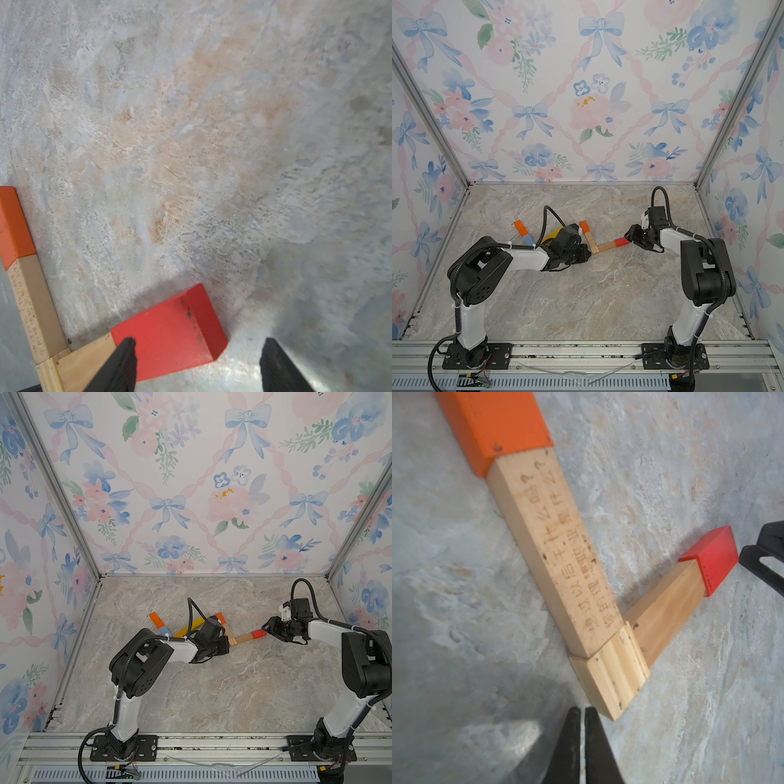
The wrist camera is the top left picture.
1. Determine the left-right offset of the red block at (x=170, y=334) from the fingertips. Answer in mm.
15 mm to the left
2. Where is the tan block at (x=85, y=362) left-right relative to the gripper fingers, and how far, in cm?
7.5 cm to the left
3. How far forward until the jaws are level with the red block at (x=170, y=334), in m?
around 0.016 m
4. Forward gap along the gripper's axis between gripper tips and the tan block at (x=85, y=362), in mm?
around 36 mm
